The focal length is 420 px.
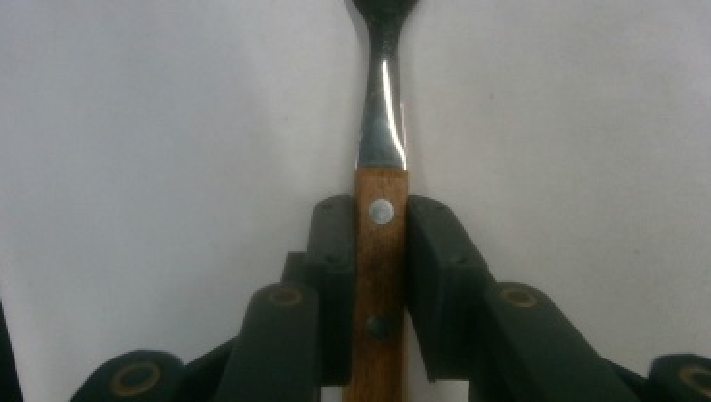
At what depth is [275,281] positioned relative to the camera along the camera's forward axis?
0.357 ft

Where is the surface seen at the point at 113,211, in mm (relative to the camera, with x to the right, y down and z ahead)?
(-65, 3, 110)

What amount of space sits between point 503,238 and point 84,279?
0.364ft

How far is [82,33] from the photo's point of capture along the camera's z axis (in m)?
0.12

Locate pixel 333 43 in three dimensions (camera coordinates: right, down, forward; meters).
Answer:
(-0.006, -0.044, 0.117)

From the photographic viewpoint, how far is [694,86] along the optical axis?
11.7 cm

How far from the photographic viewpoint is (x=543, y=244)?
0.11 metres

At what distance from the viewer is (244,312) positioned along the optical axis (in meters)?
0.11

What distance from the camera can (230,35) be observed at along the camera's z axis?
0.12 m

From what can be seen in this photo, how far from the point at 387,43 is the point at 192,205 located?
2.57 inches

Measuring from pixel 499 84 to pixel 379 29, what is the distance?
0.04 meters

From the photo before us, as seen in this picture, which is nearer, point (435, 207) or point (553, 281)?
point (435, 207)

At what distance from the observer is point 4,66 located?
0.12 m

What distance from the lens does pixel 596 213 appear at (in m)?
0.11

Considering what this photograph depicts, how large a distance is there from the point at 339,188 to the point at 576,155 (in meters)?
0.07

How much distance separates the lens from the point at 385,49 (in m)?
0.10

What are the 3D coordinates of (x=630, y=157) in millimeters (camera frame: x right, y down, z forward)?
(74, -12, 115)

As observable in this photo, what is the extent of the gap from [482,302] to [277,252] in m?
0.06

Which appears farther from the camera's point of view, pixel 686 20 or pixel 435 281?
pixel 686 20

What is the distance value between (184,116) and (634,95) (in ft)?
0.41
